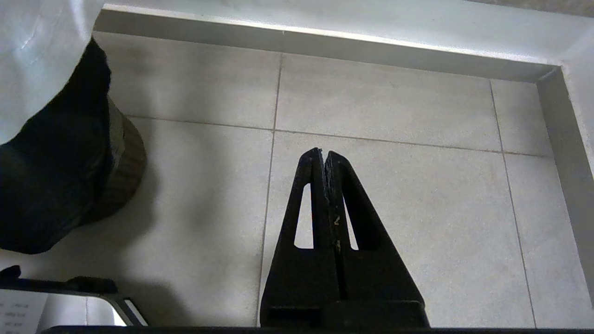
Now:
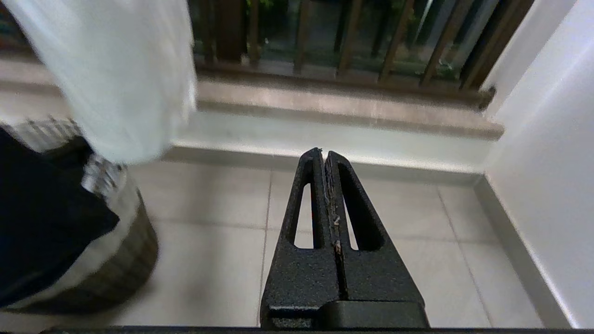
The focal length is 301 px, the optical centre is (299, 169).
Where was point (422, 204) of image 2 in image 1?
[469, 104]
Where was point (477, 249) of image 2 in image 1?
[524, 163]
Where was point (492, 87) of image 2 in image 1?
out of view
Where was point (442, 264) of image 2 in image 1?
[480, 179]
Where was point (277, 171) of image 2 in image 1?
[289, 54]
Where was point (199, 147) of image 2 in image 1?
[184, 18]
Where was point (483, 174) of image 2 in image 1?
[560, 66]
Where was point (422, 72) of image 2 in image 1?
out of view
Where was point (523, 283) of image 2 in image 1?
[569, 204]
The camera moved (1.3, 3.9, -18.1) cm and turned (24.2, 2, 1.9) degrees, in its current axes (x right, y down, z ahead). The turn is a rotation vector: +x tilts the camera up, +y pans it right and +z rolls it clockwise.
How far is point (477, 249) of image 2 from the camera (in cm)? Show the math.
In image 1: (524, 163)
Lens distortion: small
With the camera's turn undone = (524, 163) rotated by (-24.2, -2, -1.9) degrees = (527, 287)
Parallax in x = 527 - 477 = 50 px
Pixels from centre = 527 - 299 = 228 px
Depth = (focal length * move right - pixels from centre * move ahead) / parallax = (301 * 1.3 - 228 * (-18.1)) / 50 = (391.3 - (-4126.8)) / 50 = 4518.1 / 50 = 90.4 cm
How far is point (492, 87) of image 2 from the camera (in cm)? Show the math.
In image 1: out of view, so can't triangulate
Depth ~ 88.5 cm
